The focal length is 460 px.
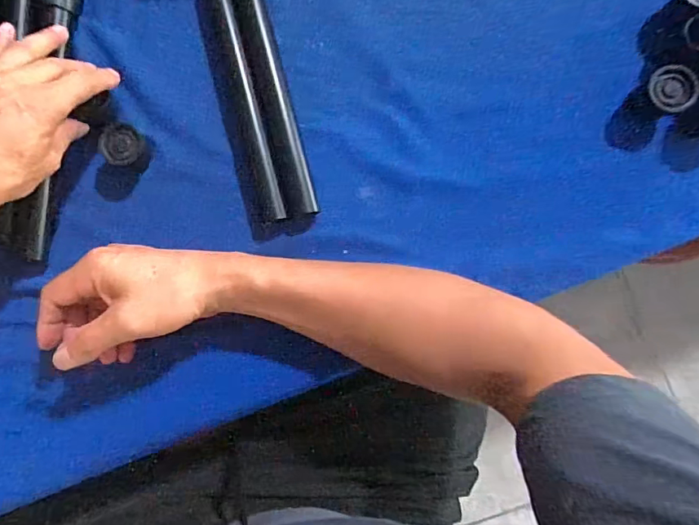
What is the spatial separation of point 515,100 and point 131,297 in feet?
1.228

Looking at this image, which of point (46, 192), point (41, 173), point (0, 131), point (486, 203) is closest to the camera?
point (0, 131)

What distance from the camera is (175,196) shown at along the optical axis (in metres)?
0.389

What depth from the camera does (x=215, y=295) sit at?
0.322 meters

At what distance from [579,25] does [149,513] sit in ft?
2.039

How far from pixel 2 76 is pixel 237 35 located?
178 millimetres

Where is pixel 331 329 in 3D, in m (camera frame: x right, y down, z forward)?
(-0.016, 0.049, 0.347)

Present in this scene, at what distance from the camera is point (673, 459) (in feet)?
0.802

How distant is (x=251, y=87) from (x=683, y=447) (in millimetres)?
359

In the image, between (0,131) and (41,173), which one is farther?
(41,173)

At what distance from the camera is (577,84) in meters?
0.419

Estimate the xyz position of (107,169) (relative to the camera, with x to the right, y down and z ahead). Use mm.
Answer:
(-211, -81, 374)

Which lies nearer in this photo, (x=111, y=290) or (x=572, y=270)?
(x=111, y=290)

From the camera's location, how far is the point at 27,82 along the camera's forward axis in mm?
284

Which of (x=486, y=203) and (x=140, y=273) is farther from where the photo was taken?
(x=486, y=203)

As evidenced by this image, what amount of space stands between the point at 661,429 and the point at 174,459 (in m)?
0.427

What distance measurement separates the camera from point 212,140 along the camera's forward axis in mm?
387

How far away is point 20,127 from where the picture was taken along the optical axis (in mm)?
276

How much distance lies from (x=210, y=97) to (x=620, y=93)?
1.116 ft

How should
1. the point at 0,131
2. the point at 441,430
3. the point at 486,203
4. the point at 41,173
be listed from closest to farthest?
the point at 0,131
the point at 41,173
the point at 486,203
the point at 441,430

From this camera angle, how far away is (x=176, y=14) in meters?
0.387

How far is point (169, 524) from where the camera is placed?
1.528 ft

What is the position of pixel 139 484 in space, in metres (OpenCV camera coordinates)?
(-0.225, 0.234, 0.476)
